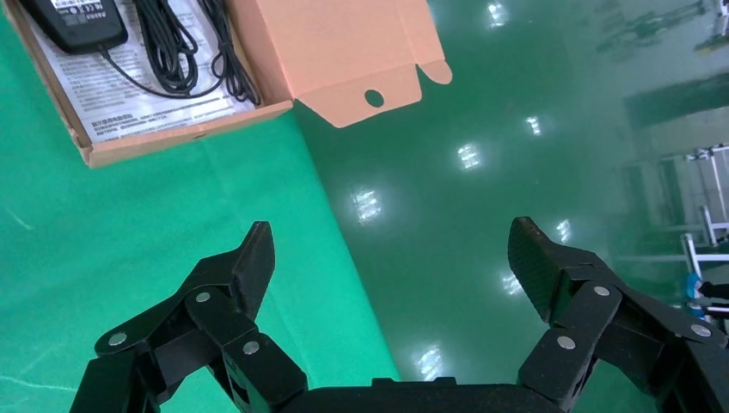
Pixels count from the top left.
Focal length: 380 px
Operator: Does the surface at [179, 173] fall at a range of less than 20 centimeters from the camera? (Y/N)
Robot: N
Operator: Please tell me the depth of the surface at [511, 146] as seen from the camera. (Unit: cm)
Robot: 71.8
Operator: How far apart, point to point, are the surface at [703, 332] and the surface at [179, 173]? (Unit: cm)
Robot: 37.2
